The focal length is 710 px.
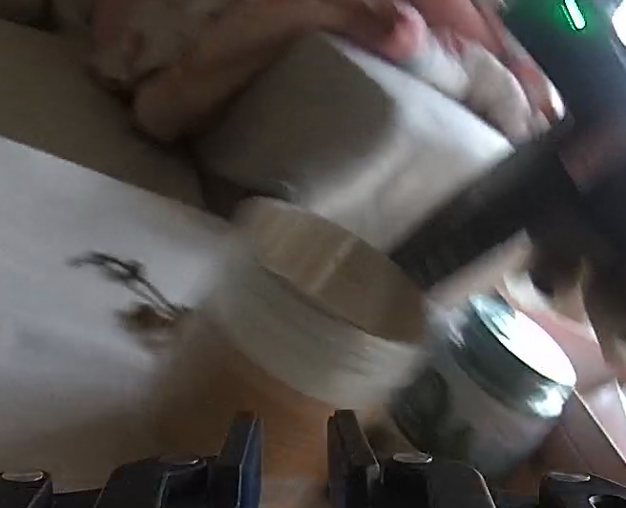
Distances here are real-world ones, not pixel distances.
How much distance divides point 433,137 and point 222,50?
0.939 ft

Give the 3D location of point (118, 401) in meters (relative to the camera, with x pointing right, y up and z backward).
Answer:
(-0.075, -0.058, -0.268)

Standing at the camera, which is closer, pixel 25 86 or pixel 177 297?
pixel 177 297

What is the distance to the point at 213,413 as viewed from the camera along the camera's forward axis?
8.44 inches

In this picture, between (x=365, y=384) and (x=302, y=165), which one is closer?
(x=365, y=384)

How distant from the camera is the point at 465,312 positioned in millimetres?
341

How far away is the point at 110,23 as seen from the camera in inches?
32.35

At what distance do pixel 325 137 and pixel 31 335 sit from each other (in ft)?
0.974

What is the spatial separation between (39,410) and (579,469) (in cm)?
26.0

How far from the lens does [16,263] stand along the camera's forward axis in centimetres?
30.2

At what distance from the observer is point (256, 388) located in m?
0.208

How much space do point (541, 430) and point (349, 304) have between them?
175 mm

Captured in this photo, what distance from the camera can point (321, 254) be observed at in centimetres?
23.0

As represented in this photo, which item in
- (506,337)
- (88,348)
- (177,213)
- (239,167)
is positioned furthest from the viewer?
(239,167)

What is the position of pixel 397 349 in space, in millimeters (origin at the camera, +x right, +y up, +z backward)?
(25, -28, -209)

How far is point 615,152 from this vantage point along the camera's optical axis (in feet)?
0.762

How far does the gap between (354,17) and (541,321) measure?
0.337 meters

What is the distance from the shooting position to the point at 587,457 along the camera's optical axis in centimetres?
33.6

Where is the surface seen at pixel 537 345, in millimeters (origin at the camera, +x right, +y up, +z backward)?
(113, -46, -346)

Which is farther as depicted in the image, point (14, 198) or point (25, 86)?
point (25, 86)

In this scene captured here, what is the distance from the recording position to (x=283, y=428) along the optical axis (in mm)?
212

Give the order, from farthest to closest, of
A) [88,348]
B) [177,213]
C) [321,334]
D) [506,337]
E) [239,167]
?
[239,167] → [177,213] → [506,337] → [88,348] → [321,334]

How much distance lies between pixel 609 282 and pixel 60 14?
83.3cm
